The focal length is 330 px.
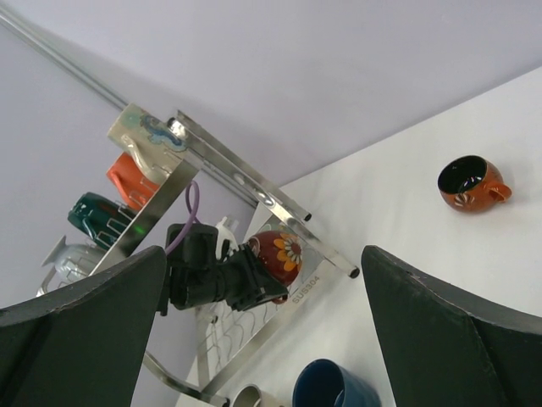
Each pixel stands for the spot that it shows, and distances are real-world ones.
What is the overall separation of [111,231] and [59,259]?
9.2cm

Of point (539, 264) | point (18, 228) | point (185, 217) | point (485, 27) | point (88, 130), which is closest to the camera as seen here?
point (539, 264)

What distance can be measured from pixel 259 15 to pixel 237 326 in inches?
26.19

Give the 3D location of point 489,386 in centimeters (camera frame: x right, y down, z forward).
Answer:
(4.4, 3.6, 6.5)

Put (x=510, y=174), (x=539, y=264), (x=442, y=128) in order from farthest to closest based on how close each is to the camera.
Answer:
(x=442, y=128)
(x=510, y=174)
(x=539, y=264)

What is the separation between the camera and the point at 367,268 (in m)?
0.144

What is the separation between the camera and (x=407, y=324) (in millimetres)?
102

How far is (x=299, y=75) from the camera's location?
740 millimetres

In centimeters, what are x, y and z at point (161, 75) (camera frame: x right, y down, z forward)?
(-28.9, -34.3, 86.8)

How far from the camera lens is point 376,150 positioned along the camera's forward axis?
0.796m

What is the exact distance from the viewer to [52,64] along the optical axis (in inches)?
34.73

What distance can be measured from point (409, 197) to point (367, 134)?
9.64 inches

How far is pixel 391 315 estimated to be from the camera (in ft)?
0.377

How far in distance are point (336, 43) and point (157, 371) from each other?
70.8 centimetres

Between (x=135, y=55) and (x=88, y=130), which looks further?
(x=88, y=130)

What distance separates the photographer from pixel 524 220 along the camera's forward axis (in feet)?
1.437

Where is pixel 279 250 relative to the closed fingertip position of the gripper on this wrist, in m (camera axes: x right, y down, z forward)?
(0.019, 0.058, 0.438)

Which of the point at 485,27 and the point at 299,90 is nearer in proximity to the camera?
the point at 485,27

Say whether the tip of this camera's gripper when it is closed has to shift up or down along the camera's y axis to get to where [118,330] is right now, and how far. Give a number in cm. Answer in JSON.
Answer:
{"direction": "down", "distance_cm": 1.8}

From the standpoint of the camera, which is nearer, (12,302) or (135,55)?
(12,302)

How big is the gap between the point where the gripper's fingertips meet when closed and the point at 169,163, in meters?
0.407

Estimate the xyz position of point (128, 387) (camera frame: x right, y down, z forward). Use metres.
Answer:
(-0.048, 0.061, 0.110)

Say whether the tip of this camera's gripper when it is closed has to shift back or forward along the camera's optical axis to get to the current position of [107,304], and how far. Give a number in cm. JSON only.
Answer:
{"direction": "back", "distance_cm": 5.3}

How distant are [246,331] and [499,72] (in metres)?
0.705

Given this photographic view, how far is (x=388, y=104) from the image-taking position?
72.8 centimetres

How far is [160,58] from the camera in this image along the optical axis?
0.824m

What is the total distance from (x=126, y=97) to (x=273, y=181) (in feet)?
1.661
